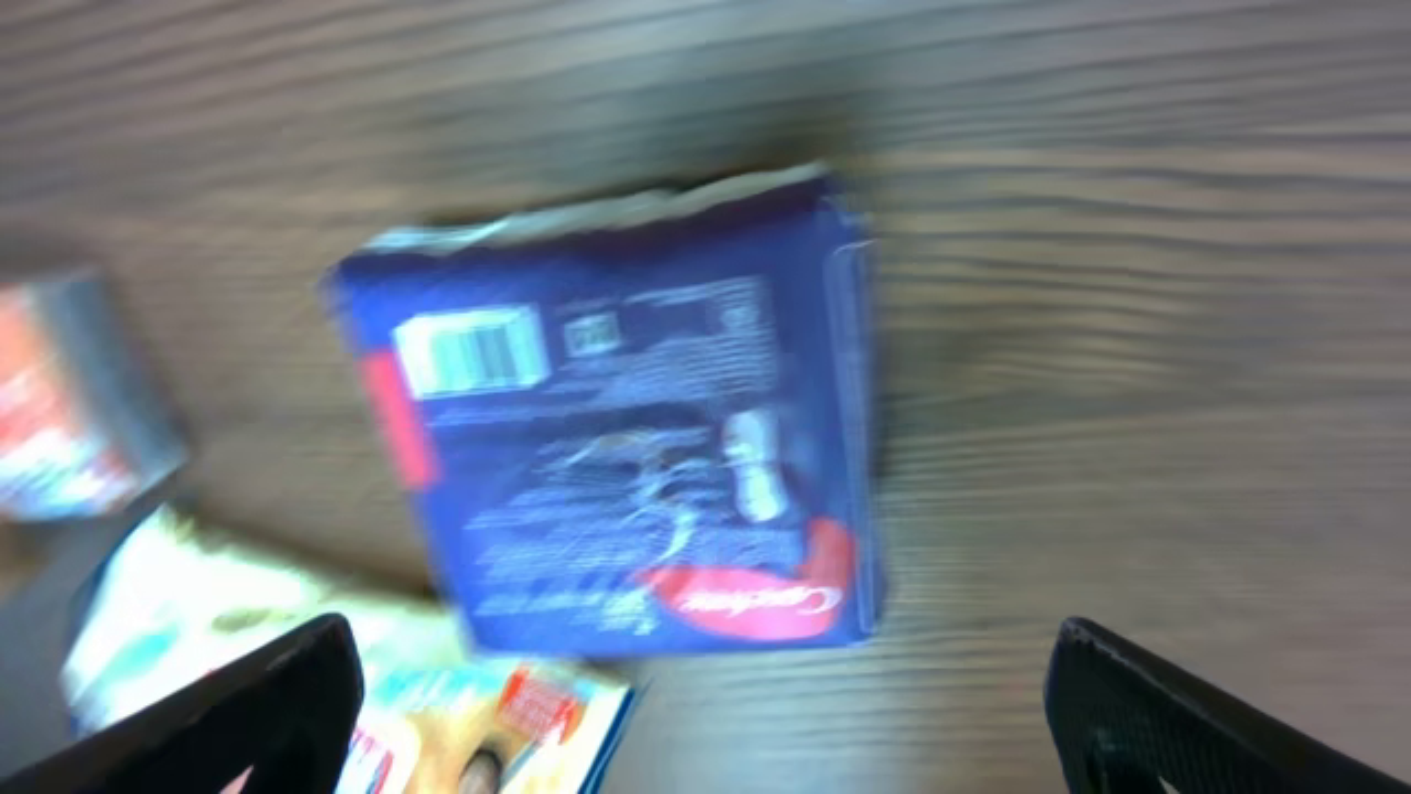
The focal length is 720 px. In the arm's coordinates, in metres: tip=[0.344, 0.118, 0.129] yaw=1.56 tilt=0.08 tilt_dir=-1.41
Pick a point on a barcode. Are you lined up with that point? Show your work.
Barcode: pixel (468, 351)
Where the gripper would land: (728, 399)
Error right in the image ≈ -0.061 m
Error up in the image ≈ 0.009 m
Image right, in the arm's axes = (cos(yaw), sin(yaw)) = (cos(1.56), sin(1.56)) = (0.011, 1.000)
Image up, in the arm's axes = (-sin(yaw), cos(yaw)) = (-1.000, 0.011)
Move = error right × image right + error up × image up = -0.061 × (0.011, 1.000) + 0.009 × (-1.000, 0.011) = (-0.010, -0.061) m
Target = tip + move = (0.344, 0.118) + (-0.010, -0.061) = (0.334, 0.057) m
Length of the move = √((-0.010)² + (-0.061)²) = 0.062 m
Lined up (within 0.02 m)? 0.062 ≥ 0.02, so no
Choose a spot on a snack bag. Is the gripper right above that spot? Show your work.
Snack bag: pixel (614, 345)
Where the gripper would land: (728, 399)
Error right in the image ≈ -0.026 m
Error up in the image ≈ 0.012 m
Image right, in the arm's axes = (cos(yaw), sin(yaw)) = (cos(1.56), sin(1.56)) = (0.011, 1.000)
Image up, in the arm's axes = (-sin(yaw), cos(yaw)) = (-1.000, 0.011)
Move = error right × image right + error up × image up = -0.026 × (0.011, 1.000) + 0.012 × (-1.000, 0.011) = (-0.012, -0.026) m
Target = tip + move = (0.344, 0.118) + (-0.012, -0.026) = (0.332, 0.092) m
Length of the move = √((-0.012)² + (-0.026)²) = 0.029 m
Lined up (within 0.02 m)? 0.029 ≥ 0.02, so no
